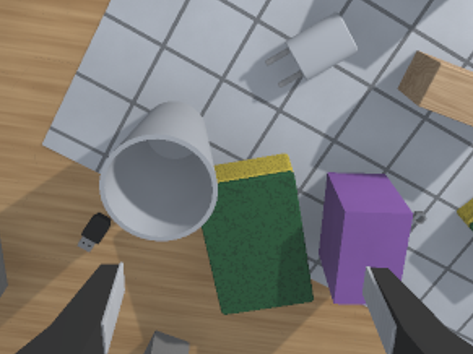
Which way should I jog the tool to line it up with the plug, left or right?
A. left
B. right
B
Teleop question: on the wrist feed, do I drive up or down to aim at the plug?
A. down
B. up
B
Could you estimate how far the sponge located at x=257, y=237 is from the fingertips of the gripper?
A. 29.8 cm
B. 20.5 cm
B
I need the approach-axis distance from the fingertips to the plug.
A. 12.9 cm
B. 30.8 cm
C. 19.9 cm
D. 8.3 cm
C
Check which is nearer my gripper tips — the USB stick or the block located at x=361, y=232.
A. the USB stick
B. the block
B
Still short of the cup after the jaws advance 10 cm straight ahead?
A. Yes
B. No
A
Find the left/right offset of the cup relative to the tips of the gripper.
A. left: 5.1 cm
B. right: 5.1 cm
A
